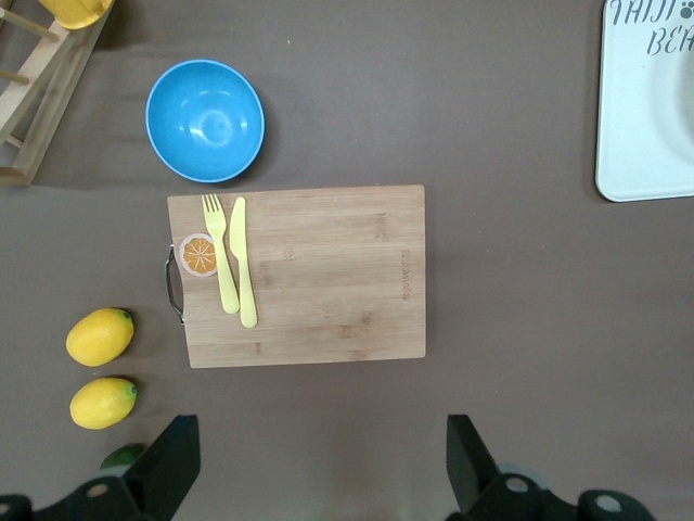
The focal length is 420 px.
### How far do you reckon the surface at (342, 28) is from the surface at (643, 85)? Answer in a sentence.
The 3D distance between the surface at (342, 28) and the surface at (643, 85) comes to 38.7 centimeters.

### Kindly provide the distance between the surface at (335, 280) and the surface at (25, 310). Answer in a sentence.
A string stretched from the surface at (335, 280) to the surface at (25, 310) would measure 42.8 centimeters.

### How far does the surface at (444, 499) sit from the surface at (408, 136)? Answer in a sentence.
Measured point to point, the surface at (408, 136) and the surface at (444, 499) are 54.7 centimeters apart.

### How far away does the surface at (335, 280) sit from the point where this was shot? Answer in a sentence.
The surface at (335, 280) is at a depth of 55.9 centimeters.

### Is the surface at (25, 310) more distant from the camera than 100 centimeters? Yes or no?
No.

